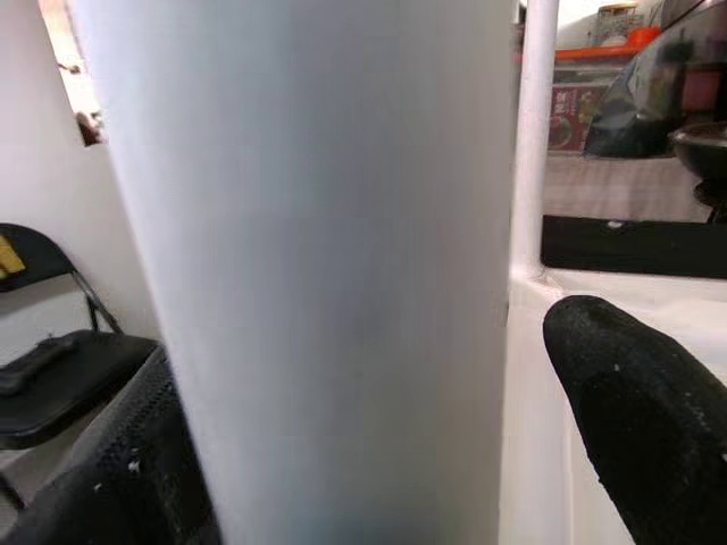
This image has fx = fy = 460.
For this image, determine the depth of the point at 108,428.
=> 6.2 cm
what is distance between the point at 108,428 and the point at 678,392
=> 7.8 cm
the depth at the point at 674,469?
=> 6.2 cm
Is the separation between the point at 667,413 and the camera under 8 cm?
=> yes
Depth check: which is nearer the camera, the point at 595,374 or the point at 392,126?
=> the point at 392,126
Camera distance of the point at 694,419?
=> 6.0 cm
